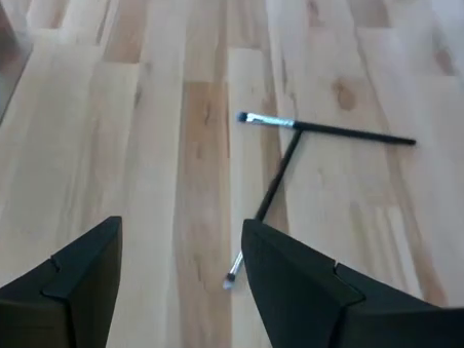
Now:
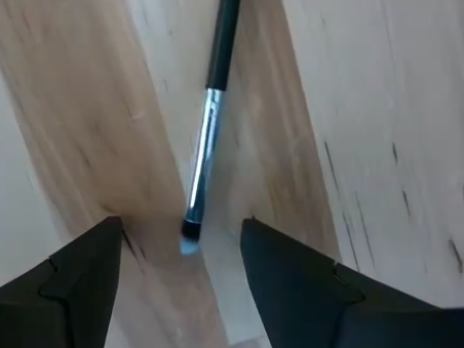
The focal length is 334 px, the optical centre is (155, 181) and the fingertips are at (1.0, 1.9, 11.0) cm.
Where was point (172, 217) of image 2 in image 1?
[224, 271]
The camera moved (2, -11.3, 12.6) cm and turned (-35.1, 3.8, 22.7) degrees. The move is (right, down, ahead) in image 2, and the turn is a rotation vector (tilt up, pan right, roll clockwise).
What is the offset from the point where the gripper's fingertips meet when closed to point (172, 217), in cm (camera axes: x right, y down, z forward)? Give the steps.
In image 1: (224, 271)
Lens distortion: small
Corrected for the turn = (224, 271) rotated by (35.1, -3.8, -22.7) degrees = (192, 33)
Parallax in y = 33 − 217 = -184 px
Pixels from centre = 33 − 181 = -148 px
Depth = (focal length × move down − pixels from centre × move ahead) / parallax = (334 × (-11.3) − (-148) × 12.6) / (-184) = (-3774.2 − (-1864.8)) / (-184) = -1909.4 / (-184) = 10.4 cm
Right of the camera = (x − centre x) × depth / focal length = (172 − 155) × 10.4 / 334 = 0.5 cm
Down from the camera = (y − centre y) × depth / focal length = (217 − 181) × 10.4 / 334 = 1.1 cm
From the fingertips = (right, down, depth) − fingertips = (0.5, 1.1, 10.4) − (1.0, 1.9, 11.0) = (-0.5, -0.8, -0.6) cm
Between the fingers? yes
